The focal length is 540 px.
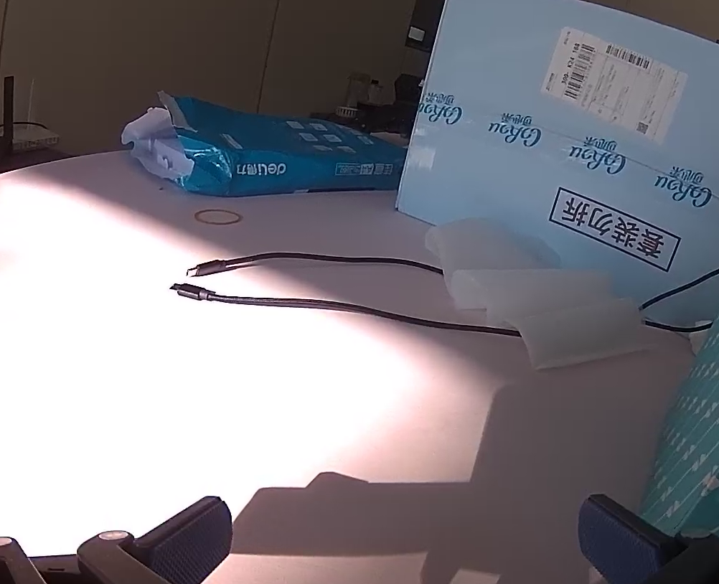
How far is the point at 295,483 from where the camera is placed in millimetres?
200

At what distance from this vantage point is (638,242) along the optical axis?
0.45 meters

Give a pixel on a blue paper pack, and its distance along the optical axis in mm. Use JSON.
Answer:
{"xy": [290, 156], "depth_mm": 573}

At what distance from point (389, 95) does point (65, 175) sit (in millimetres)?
2528

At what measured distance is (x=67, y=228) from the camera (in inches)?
15.68

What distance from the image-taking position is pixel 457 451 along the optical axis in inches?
9.25

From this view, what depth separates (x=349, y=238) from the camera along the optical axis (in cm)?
47.4

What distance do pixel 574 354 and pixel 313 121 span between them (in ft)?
1.64

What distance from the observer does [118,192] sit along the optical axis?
49.8 cm

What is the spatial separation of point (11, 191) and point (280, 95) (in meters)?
1.98

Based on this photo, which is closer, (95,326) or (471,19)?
(95,326)

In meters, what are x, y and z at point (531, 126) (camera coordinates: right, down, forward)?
(0.162, -0.165, 0.487)

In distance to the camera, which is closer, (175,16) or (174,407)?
(174,407)

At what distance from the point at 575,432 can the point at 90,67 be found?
1.74 metres

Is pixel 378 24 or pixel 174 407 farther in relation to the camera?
pixel 378 24

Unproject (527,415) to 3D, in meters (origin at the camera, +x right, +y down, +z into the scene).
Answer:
(0.089, 0.065, 0.271)

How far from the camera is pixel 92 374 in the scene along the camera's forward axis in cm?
23.7

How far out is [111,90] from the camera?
1.56 meters
